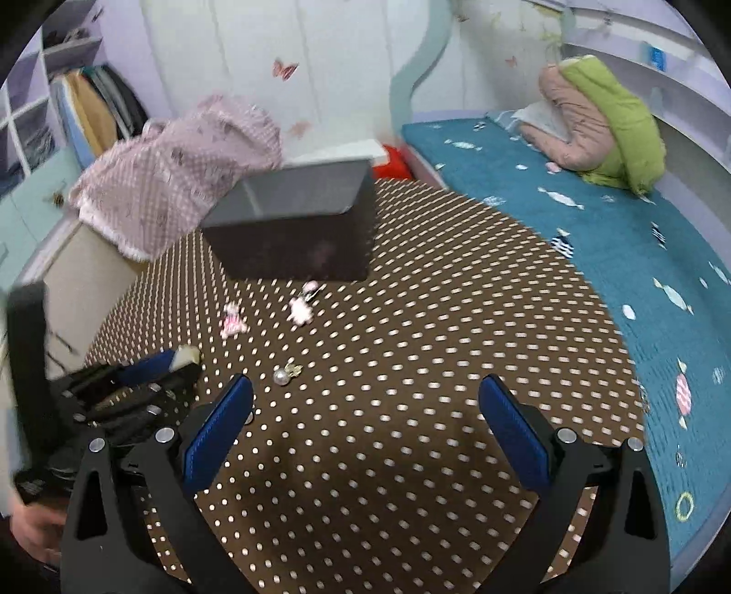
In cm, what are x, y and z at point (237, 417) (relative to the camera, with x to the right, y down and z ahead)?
(-4.8, 4.5, 9.2)

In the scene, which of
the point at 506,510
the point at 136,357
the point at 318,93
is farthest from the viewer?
the point at 318,93

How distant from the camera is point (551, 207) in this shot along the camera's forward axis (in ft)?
2.328

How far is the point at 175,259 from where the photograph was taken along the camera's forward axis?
310 millimetres

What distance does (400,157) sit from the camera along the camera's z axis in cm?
128.5

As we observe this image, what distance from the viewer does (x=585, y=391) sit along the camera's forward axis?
0.136 meters

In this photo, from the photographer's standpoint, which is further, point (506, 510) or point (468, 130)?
point (468, 130)

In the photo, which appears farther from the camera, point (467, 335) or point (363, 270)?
point (363, 270)

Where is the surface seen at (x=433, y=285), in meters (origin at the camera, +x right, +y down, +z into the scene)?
(0.053, -0.009, 0.216)

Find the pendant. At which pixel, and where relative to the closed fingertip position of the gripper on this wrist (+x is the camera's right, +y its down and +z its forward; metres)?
(184, 357), offset (-0.148, 0.012, 0.062)

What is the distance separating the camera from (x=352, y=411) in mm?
162

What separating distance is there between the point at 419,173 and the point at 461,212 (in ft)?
3.258

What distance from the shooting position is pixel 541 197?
2.462 ft

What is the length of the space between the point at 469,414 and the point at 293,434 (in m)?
0.107

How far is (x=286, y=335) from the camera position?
20.7 cm

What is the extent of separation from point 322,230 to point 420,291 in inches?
3.41

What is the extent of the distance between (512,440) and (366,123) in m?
1.546

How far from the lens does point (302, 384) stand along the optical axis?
179 millimetres

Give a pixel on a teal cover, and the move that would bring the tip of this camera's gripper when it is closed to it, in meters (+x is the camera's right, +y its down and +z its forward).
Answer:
(594,238), offset (0.658, -0.207, 0.472)
